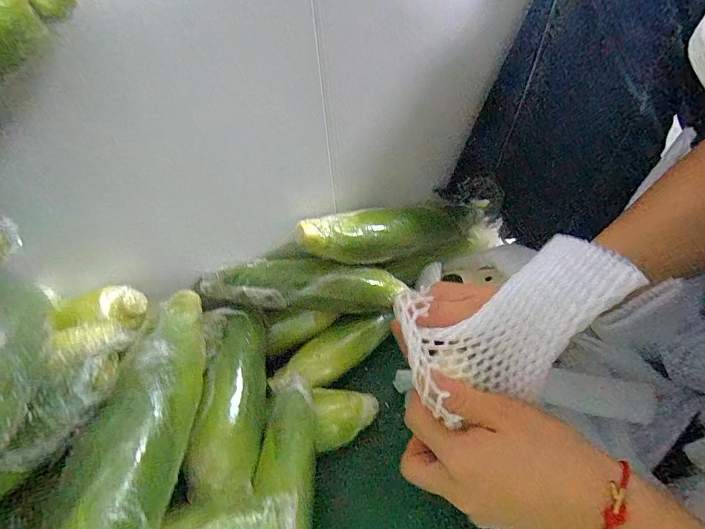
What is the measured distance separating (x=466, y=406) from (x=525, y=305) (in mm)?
69

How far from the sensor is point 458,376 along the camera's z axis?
0.787 ft

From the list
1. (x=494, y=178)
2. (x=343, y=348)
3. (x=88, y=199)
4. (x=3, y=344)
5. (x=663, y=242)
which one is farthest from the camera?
(x=343, y=348)

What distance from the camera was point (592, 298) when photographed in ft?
0.639

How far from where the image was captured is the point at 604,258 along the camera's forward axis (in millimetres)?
201

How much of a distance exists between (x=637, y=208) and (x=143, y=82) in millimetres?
391

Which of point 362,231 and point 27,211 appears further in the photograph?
point 362,231

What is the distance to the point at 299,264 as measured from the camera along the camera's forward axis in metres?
0.433

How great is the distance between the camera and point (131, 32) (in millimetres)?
252

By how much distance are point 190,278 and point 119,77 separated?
21.8cm

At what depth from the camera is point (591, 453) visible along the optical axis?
205 millimetres

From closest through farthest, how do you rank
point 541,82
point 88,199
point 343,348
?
point 88,199
point 541,82
point 343,348

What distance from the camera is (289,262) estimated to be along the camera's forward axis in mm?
433

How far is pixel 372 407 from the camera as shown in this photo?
42.0 cm

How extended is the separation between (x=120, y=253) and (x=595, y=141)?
0.475m

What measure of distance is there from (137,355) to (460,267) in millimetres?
381

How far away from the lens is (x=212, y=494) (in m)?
0.312

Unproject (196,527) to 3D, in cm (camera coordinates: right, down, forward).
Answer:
(-10.7, 17.9, 25.7)

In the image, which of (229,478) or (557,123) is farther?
(557,123)

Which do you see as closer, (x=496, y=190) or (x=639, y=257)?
(x=639, y=257)

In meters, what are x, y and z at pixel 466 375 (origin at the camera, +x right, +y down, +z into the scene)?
(0.072, 0.070, 0.240)

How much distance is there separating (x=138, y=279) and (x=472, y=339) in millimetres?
338

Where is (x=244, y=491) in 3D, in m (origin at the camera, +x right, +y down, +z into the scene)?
(-0.093, 0.196, 0.326)
